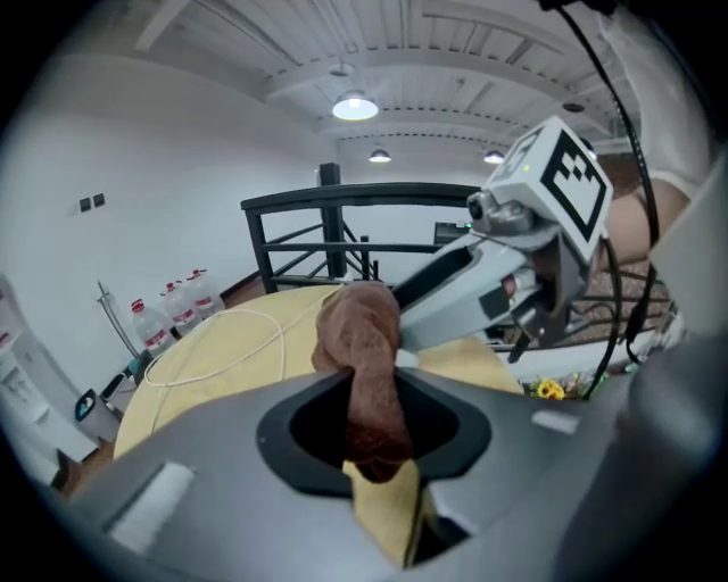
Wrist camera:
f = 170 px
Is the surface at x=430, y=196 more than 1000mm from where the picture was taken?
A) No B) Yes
A
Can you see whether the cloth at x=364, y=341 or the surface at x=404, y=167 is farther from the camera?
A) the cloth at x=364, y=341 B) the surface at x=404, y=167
B
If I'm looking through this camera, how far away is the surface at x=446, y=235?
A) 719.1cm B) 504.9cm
B
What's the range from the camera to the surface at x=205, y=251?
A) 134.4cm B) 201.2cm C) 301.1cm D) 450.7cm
A
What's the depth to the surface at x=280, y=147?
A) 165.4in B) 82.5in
B
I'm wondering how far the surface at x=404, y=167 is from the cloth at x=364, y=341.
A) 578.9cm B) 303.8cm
A
